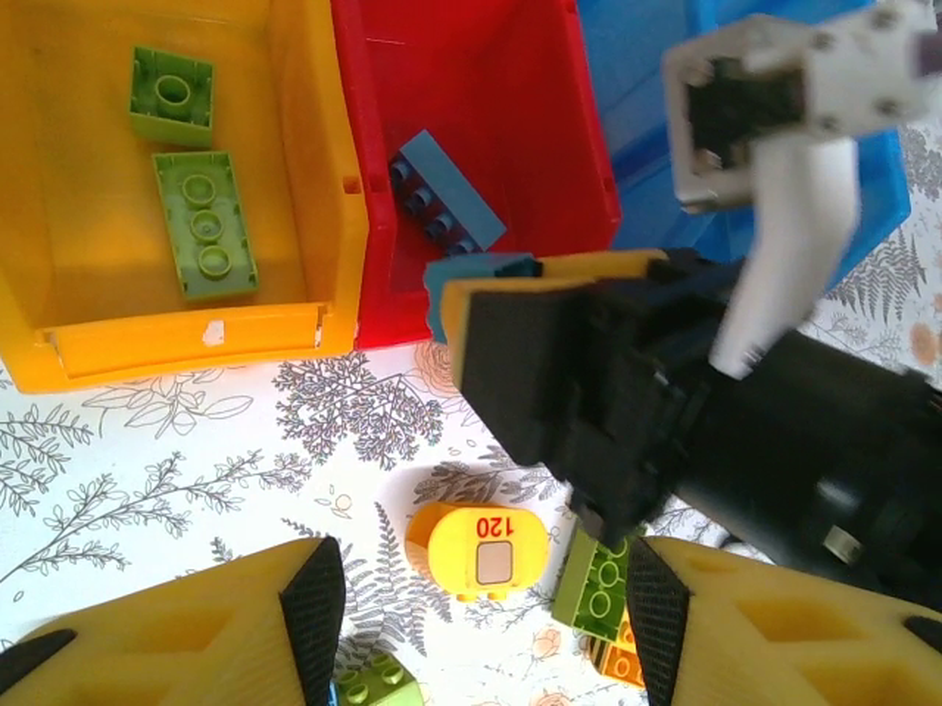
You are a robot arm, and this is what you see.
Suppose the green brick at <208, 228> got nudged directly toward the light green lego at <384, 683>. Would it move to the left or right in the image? Right.
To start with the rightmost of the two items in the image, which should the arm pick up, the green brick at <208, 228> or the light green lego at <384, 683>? The light green lego.
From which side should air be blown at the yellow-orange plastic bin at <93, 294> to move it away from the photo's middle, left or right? Right.
